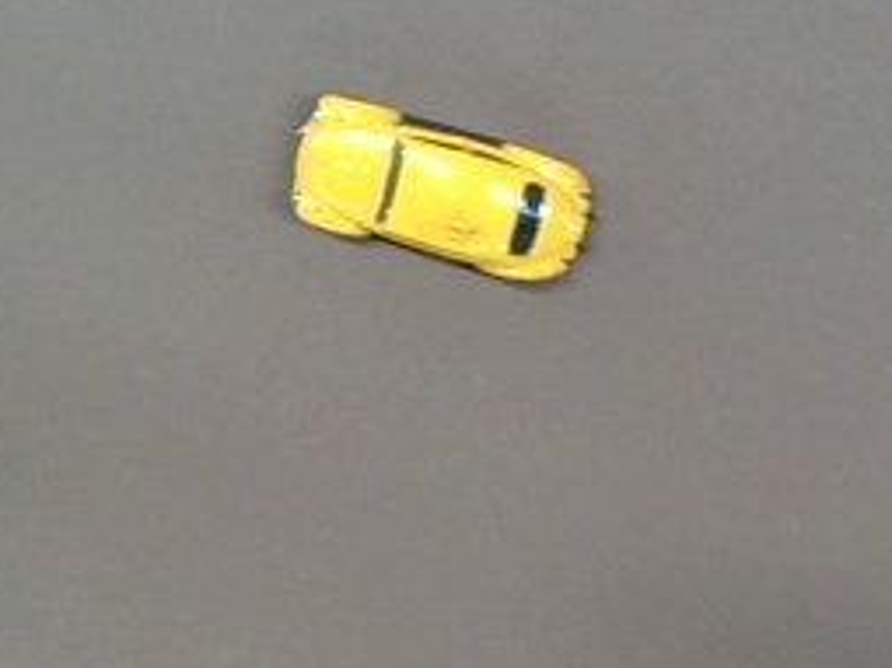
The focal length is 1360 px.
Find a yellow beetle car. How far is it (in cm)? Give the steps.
Pixel: (452, 194)
Endpoints: (300, 154), (587, 230)
Size in the image = sqrt((587 - 300)^2 + (230 - 154)^2) = 297 px
Real size: about 10.5 cm
Depth = focal length * real size / size in the image = 1360 * 10.5 / 297 = 48.1 cm
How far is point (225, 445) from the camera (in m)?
0.532
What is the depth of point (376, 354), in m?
0.520
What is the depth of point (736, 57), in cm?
48.3
